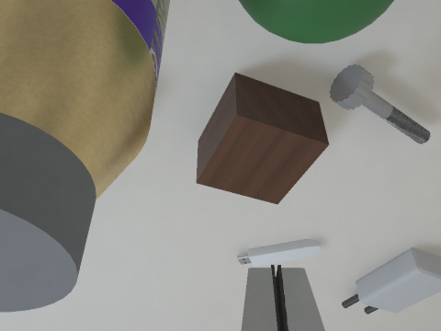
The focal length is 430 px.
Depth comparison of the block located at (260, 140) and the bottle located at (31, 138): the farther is the block.
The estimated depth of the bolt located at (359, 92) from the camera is 0.141 m.
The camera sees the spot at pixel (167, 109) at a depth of 0.163 m.
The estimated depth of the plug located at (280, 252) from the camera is 0.230 m.
